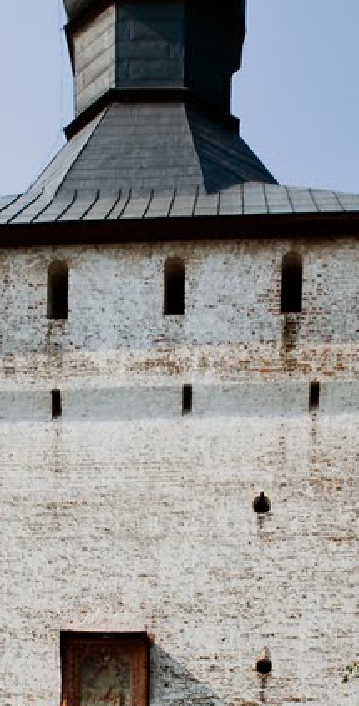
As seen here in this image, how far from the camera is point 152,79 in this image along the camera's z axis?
62.3 feet

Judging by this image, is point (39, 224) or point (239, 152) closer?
point (39, 224)

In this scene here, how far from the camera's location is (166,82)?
18934 mm

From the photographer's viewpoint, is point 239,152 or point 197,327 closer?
point 197,327

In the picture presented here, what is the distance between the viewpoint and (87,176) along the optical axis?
17704mm

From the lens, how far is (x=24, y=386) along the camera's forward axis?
16.1m

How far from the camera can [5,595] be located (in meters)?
15.7

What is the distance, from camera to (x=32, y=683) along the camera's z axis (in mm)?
15464

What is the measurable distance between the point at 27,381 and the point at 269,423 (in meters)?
2.70

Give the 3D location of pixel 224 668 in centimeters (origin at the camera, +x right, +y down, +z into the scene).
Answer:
(46, 327, 1532)

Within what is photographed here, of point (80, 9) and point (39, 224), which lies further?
point (80, 9)

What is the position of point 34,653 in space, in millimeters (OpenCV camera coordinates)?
(-1538, 3168, 15510)

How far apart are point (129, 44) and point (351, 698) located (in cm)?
900

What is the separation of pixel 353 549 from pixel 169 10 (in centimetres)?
798

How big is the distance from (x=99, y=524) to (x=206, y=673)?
190 centimetres

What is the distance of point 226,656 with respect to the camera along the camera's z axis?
15.3m

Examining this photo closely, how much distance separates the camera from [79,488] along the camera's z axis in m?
15.8

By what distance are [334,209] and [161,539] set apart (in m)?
4.08

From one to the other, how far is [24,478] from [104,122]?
16.9ft

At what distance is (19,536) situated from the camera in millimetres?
15788

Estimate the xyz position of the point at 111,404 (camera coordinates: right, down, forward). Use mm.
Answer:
(-749, 562, 15922)
